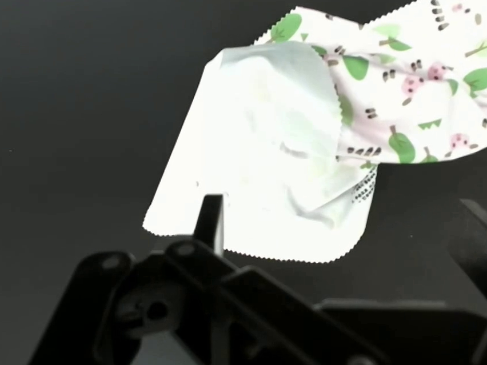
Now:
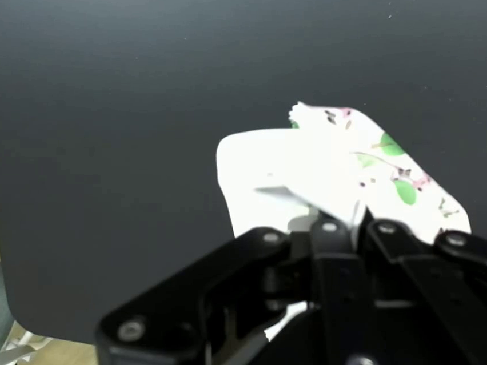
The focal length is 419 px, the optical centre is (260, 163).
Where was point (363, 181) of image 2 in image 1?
moved
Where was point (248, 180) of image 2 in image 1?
moved
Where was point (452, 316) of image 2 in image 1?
on the gripper
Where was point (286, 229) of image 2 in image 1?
moved
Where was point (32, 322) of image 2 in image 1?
out of view
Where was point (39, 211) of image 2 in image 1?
out of view
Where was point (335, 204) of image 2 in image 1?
moved
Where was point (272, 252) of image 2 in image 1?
on the gripper
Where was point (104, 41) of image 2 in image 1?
out of view
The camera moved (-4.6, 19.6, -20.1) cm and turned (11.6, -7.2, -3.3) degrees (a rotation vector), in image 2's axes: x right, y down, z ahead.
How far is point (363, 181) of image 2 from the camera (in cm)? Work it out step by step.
Match in image 1: it moved, so can't triangulate
Depth ≈ 15.9 cm
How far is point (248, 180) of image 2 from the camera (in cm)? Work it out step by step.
Match in image 1: it moved, so can't triangulate
Depth ≈ 16.4 cm
